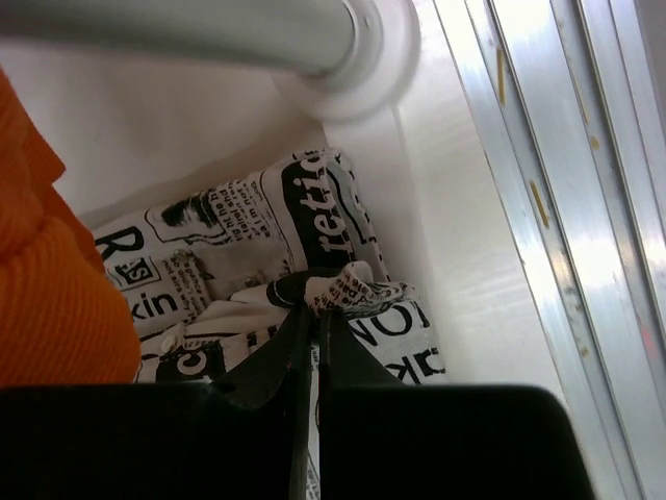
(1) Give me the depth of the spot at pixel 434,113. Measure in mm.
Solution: approx. 169mm
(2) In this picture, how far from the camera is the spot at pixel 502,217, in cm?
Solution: approx. 18.5cm
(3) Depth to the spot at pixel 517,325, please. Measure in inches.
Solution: approx. 7.9in
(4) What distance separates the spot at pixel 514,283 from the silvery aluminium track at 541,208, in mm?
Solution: approx. 37mm
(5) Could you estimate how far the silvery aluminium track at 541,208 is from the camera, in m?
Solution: approx. 0.188m
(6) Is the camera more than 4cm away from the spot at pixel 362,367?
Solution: yes
